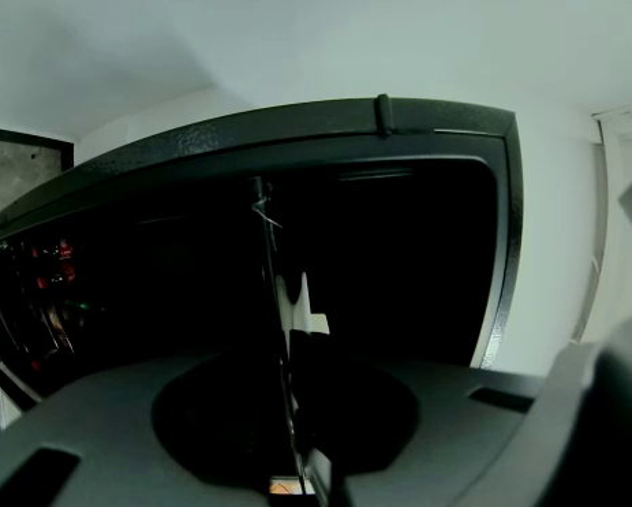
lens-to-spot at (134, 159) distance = 8.4 cm.
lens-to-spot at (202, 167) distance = 9.1 cm.
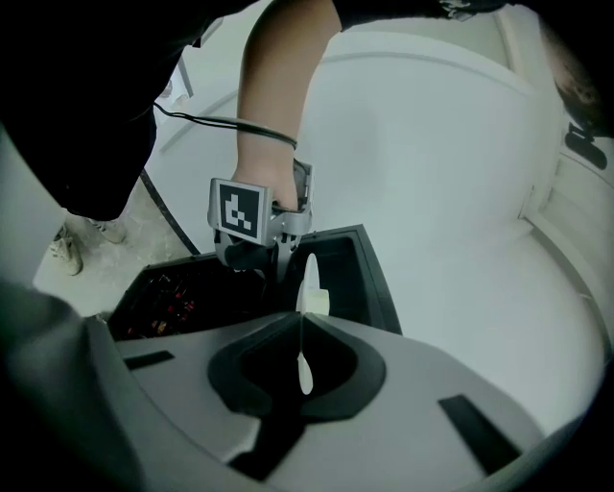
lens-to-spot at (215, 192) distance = 11.5 cm.
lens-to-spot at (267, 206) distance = 11.0 cm.
